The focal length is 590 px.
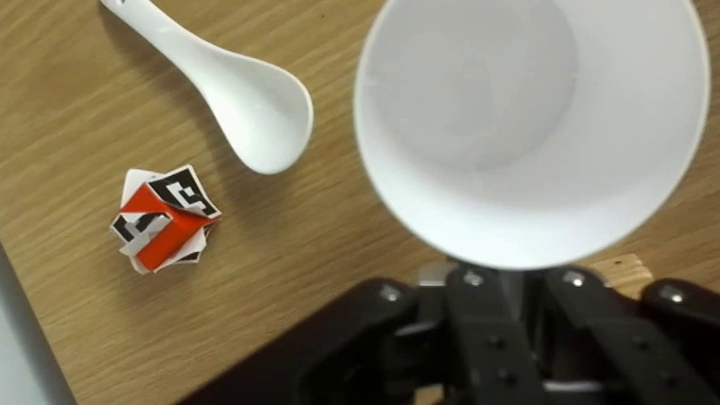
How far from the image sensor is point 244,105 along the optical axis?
0.25m

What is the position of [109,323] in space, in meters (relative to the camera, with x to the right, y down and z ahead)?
(-0.125, 0.061, 0.304)

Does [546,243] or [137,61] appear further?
[137,61]

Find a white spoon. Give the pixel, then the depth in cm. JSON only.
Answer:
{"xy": [225, 77], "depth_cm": 25.4}

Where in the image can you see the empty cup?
(532, 94)

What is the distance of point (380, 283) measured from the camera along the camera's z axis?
12.2cm

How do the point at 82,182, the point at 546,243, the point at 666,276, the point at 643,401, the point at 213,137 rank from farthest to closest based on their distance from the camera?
the point at 82,182
the point at 213,137
the point at 666,276
the point at 546,243
the point at 643,401

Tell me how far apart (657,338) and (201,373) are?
241 mm

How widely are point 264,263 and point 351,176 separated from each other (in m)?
0.06

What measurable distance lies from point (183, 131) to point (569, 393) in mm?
226

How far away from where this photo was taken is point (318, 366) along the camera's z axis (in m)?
0.10

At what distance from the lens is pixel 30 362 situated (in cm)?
40.8

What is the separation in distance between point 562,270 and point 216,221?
0.19 metres

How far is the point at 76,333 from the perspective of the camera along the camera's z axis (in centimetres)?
31.2

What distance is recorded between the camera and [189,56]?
0.26 m

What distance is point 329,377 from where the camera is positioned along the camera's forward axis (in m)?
0.10

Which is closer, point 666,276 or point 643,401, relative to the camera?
point 643,401

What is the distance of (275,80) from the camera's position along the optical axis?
0.809 feet

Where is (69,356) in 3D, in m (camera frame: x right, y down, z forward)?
(-0.150, 0.080, 0.316)
